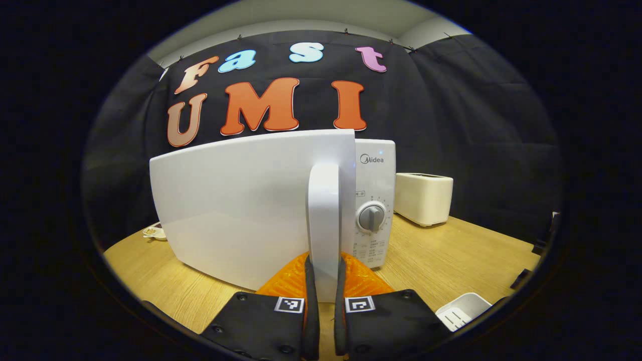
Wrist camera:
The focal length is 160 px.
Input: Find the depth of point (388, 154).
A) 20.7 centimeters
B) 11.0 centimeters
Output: A
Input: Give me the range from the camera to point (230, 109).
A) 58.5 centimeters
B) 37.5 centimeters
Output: A
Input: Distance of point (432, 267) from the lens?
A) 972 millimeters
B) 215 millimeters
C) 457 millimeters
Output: B
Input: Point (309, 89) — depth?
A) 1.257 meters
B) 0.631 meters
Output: B
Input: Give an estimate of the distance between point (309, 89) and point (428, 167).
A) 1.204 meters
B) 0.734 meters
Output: B
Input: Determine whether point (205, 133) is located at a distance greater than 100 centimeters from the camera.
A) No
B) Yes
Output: A
